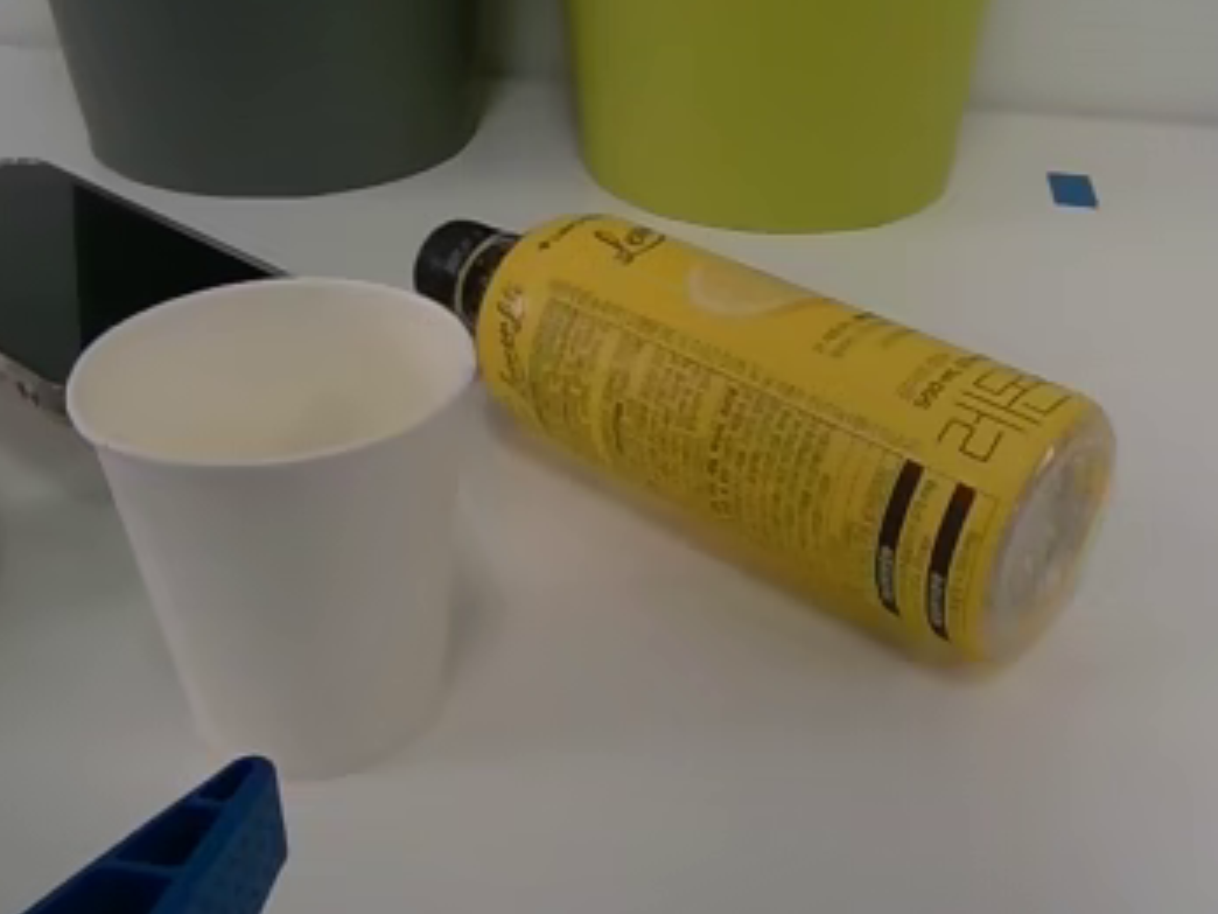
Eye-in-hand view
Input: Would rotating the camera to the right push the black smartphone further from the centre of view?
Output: Yes.
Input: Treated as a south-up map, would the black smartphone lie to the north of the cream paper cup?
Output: No.
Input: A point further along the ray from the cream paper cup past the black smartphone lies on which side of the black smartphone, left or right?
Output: Left.
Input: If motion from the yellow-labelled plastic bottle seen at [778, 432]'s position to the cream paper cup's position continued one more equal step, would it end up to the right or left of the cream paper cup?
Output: Left.
